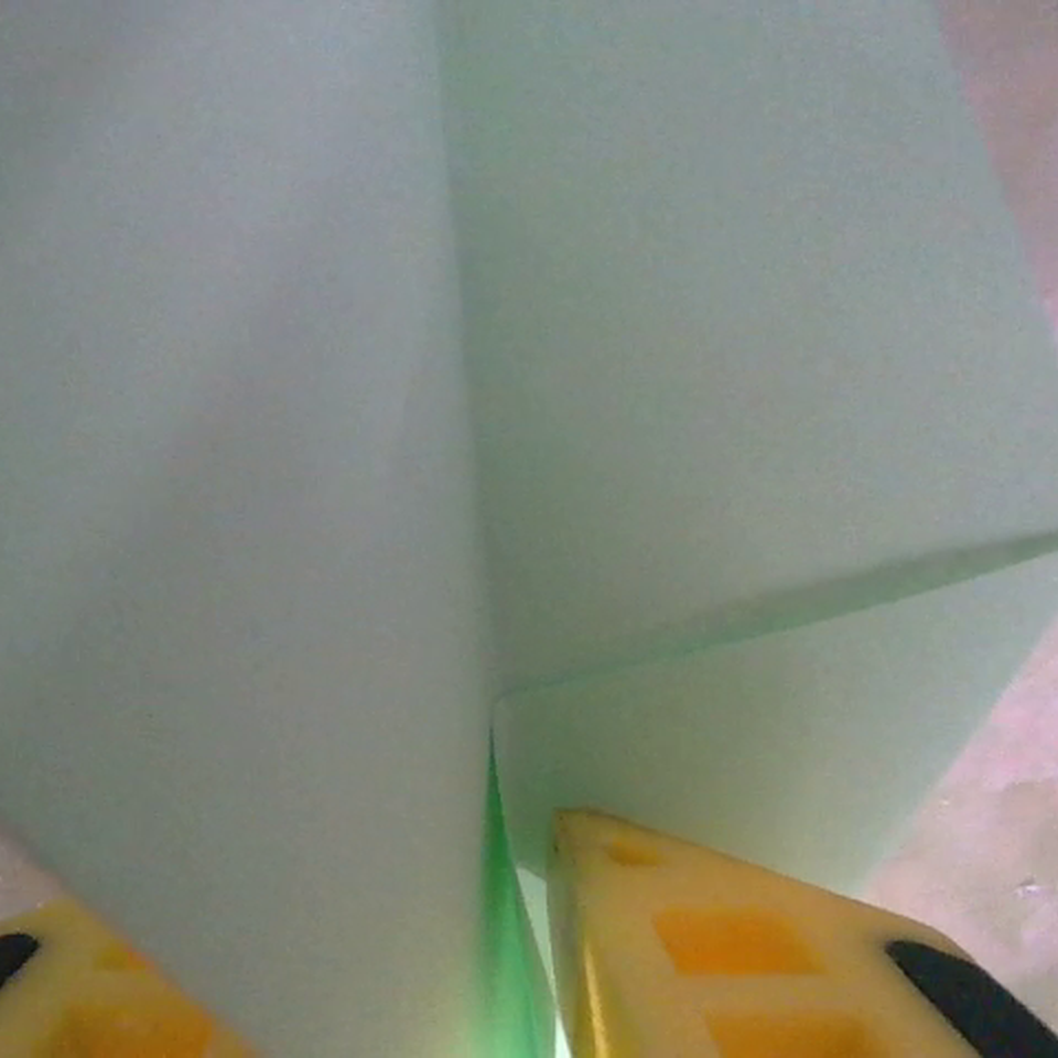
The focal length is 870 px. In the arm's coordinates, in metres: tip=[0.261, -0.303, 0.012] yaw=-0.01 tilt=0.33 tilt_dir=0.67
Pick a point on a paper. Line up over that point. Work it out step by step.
Paper: pixel (115, 483)
Where the gripper would land: (455, 799)
Gap right in the image ≈ -0.031 m
Gap up in the image ≈ 0.038 m
Image right, in the arm's axes = (cos(yaw), sin(yaw)) = (cos(-0.01), sin(-0.01)) = (1.000, -0.010)
Image up, in the arm's axes = (-sin(yaw), cos(yaw)) = (0.010, 1.000)
Move = gap right × image right + gap up × image up = -0.031 × (1.000, -0.010) + 0.038 × (0.010, 1.000) = (-0.031, 0.038) m
Goal = tip + move = (0.261, -0.303) + (-0.031, 0.038) = (0.230, -0.265) m
Distance to move = √((-0.031)² + 0.038²) = 0.049 m
Lined up before the move (within 0.02 m)? 0.049 ≥ 0.02, so no
